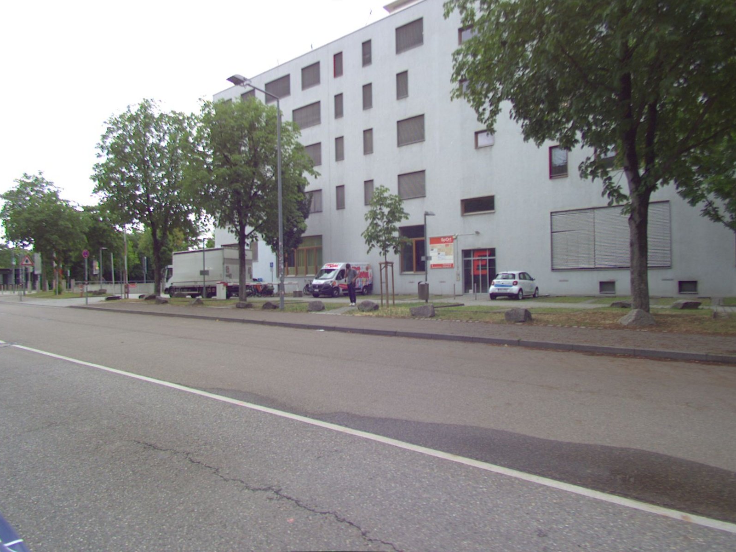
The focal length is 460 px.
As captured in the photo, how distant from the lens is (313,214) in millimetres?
39335

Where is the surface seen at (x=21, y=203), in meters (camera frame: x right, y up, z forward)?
(-29.77, 6.08, 37.70)

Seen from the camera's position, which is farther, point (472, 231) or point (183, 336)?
point (472, 231)

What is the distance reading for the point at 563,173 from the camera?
3160cm

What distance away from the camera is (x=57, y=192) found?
40.8 metres

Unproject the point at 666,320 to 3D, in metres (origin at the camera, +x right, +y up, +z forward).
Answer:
(6.68, -0.98, 10.75)

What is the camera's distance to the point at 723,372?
663 centimetres

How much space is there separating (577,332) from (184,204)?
69.8ft

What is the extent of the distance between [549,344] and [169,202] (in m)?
23.2

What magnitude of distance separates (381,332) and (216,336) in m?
4.16

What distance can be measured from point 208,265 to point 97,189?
8695 millimetres

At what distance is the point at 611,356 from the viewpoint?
795 cm

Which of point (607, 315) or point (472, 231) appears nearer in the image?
point (607, 315)

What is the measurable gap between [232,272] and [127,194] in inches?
353

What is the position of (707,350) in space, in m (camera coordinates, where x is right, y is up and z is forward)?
(5.43, -1.17, 7.72)

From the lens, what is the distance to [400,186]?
3428 centimetres

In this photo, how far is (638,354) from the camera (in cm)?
807

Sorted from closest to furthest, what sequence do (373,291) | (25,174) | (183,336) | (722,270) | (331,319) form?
(183,336) < (331,319) < (722,270) < (373,291) < (25,174)

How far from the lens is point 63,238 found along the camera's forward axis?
35038mm

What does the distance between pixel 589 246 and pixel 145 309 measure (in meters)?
23.9

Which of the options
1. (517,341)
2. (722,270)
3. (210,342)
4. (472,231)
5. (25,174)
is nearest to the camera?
(517,341)

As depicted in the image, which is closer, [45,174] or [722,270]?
[722,270]

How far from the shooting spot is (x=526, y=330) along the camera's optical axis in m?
10.3
